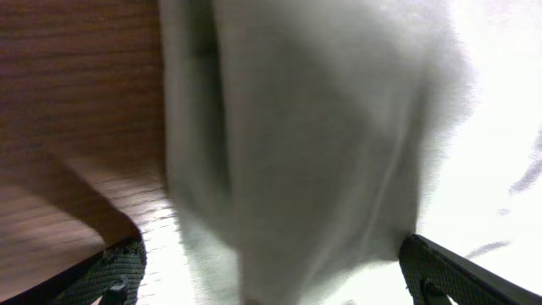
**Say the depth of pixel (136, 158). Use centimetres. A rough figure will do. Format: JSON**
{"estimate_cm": 9}

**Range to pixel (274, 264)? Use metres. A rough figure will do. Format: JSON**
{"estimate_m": 0.12}

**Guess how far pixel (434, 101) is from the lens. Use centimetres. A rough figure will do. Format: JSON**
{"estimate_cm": 11}

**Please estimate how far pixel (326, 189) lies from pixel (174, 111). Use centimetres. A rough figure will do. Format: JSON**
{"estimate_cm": 6}

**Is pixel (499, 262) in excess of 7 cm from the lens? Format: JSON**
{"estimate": true}

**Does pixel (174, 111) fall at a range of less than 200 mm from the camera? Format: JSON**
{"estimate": true}

